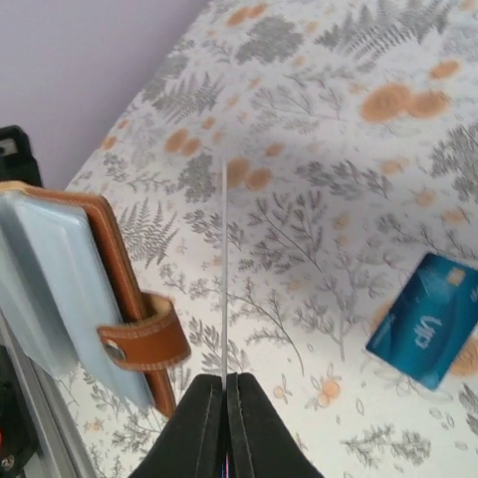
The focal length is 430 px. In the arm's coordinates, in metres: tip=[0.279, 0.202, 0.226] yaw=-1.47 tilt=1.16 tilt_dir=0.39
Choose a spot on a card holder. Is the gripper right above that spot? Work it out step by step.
Card holder: pixel (144, 343)
Going straight down, the gripper lands: below the picture
Offset right in the picture ≈ -0.053 m
Offset up in the picture ≈ 0.032 m
Picture right, in the arm's axes = (cos(yaw), sin(yaw)) = (cos(-1.47), sin(-1.47)) = (0.101, -0.995)
Picture up, in the arm's axes = (-sin(yaw), cos(yaw)) = (0.995, 0.101)
Move = offset right · picture right + offset up · picture up = -0.053 · (0.101, -0.995) + 0.032 · (0.995, 0.101) = (0.026, 0.056) m
New position = tip + move = (0.279, 0.202) + (0.026, 0.056) = (0.305, 0.258) m
Length of the move = √(0.026² + 0.056²) = 0.062 m
Lined up (within 0.02 m)? 0.062 ≥ 0.02, so no
